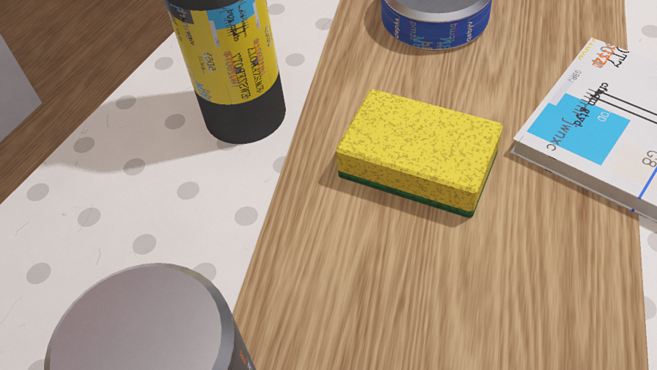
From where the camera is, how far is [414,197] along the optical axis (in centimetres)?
40.8

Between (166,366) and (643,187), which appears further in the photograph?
(643,187)

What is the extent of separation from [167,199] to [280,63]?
0.145 meters

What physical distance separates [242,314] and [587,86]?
0.276 m

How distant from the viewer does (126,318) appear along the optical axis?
25.4 cm

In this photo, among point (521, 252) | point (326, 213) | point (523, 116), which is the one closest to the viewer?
point (521, 252)

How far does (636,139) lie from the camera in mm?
410

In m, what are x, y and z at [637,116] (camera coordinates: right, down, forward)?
(0.202, -0.045, 0.422)

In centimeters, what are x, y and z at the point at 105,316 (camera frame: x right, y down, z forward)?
(-8.8, 5.2, 25.5)

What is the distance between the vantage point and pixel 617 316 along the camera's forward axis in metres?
0.355

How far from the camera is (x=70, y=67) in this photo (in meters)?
1.688

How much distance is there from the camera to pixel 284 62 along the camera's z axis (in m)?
0.503

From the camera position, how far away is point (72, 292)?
1.288 ft

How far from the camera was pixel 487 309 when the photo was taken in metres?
0.364

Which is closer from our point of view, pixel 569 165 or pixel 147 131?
pixel 569 165

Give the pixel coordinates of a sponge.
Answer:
(419, 152)

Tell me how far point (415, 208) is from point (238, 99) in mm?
134

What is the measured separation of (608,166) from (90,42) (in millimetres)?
1616
